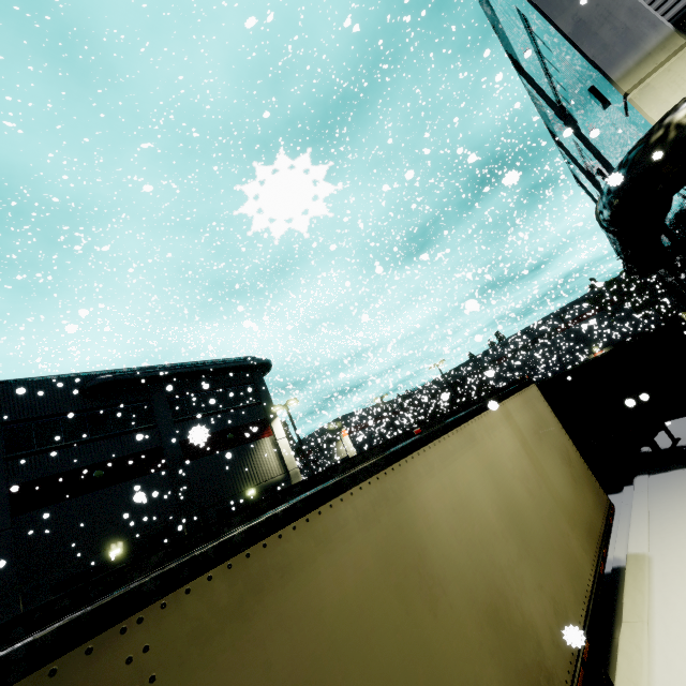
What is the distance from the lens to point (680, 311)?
28734mm

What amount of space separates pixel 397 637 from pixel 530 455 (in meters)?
3.85

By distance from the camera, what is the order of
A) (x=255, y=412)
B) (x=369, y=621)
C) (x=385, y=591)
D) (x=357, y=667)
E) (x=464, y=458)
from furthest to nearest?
(x=255, y=412), (x=464, y=458), (x=385, y=591), (x=369, y=621), (x=357, y=667)

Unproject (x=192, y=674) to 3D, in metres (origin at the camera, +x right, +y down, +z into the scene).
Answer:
(-0.72, 1.59, 1.64)

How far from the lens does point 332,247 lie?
8875 mm

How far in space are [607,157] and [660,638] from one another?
46.6ft

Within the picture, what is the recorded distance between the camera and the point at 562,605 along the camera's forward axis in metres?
3.83

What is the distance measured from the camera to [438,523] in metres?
3.24

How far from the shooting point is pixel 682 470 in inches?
350

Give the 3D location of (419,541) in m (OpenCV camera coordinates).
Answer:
(0.66, 1.72, 2.97)

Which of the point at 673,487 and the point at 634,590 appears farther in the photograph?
the point at 673,487

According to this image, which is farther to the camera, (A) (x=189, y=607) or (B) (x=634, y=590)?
(B) (x=634, y=590)

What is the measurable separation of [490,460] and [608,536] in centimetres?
305

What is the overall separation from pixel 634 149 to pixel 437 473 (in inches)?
246

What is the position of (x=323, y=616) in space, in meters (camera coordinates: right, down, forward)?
(-0.12, 1.72, 2.15)

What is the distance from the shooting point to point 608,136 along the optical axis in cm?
1027

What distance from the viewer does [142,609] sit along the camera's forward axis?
1.64m

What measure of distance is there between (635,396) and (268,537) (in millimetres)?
11264

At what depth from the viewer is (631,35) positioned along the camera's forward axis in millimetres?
6133

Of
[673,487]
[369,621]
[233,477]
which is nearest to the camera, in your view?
[369,621]

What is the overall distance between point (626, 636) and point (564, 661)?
2.53 meters

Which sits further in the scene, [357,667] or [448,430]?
[448,430]

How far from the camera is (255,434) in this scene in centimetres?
2628
